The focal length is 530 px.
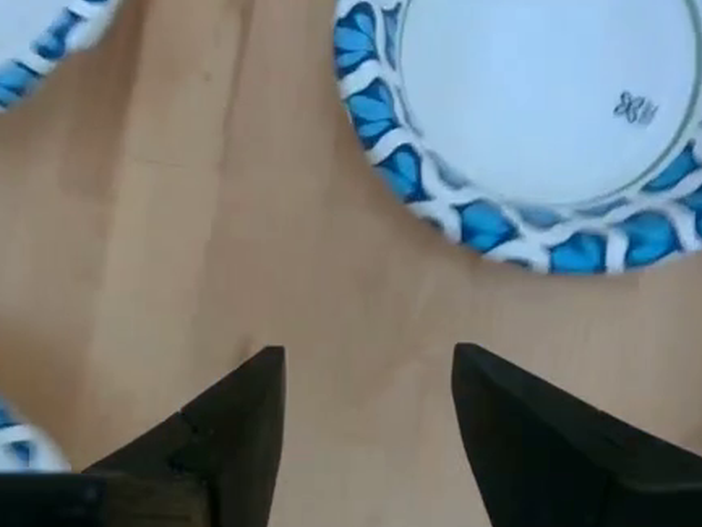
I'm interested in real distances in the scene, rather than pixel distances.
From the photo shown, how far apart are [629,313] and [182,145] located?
8.32 inches

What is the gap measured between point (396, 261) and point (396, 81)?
0.07m

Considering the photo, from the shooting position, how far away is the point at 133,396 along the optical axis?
231mm

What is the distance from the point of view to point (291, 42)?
9.21 inches

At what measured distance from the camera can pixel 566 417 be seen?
74mm

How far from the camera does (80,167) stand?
0.762 feet

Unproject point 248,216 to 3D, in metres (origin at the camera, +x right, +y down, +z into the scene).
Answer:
(-0.046, -0.021, 0.233)

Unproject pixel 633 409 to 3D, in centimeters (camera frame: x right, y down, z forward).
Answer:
(12.3, 6.4, 23.4)

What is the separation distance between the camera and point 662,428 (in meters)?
0.23

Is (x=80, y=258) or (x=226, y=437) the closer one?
(x=226, y=437)

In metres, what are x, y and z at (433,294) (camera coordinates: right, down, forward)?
(0.036, 0.014, 0.234)

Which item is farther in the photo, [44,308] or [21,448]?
[44,308]

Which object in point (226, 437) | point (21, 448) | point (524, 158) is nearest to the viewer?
point (226, 437)

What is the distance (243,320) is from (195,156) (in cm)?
7.7

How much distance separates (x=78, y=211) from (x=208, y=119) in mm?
73

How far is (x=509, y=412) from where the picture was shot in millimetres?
81

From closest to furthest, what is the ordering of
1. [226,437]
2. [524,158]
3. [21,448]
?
[226,437] → [21,448] → [524,158]

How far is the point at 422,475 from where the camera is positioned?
233mm

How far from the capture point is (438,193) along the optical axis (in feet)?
0.63

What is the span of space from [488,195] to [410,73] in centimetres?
6.2

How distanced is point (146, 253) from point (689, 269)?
23.9cm

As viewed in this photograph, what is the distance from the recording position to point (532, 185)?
227mm

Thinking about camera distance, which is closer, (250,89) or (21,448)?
(21,448)
